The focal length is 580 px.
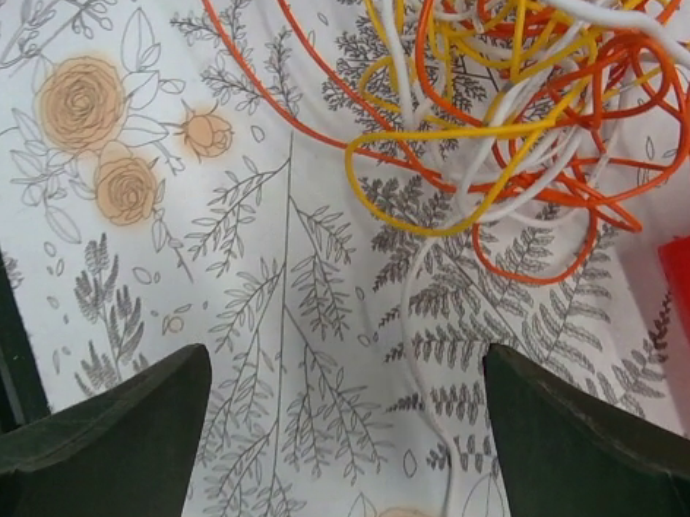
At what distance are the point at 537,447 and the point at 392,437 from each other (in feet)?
0.33

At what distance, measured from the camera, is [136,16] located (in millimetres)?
232

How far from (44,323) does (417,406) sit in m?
0.15

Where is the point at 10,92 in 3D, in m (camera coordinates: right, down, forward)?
(-0.138, -0.068, 0.240)

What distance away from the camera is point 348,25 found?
215 millimetres

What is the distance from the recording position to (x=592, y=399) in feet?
0.34

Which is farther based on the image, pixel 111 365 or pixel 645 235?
pixel 111 365

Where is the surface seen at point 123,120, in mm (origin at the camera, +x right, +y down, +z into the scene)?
(-87, -54, 229)

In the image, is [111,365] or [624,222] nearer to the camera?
[624,222]

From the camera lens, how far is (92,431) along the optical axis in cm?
8.6

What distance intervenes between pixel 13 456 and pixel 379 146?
0.16 metres

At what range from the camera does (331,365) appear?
0.21 metres

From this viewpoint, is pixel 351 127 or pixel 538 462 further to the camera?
pixel 351 127

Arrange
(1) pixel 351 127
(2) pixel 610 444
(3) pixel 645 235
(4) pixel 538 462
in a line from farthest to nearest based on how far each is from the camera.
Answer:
(1) pixel 351 127, (3) pixel 645 235, (4) pixel 538 462, (2) pixel 610 444

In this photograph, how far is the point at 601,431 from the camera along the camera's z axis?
3.39 inches

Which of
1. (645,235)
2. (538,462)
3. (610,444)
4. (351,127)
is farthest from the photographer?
(351,127)

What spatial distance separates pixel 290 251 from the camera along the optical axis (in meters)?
0.21

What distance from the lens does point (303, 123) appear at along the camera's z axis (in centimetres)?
21.5

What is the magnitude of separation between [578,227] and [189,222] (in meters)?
0.14

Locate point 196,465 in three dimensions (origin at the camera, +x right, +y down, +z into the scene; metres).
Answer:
(-0.056, 0.078, 0.213)

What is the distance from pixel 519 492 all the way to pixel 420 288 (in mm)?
94

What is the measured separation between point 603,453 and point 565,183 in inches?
4.71

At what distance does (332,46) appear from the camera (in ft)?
0.71
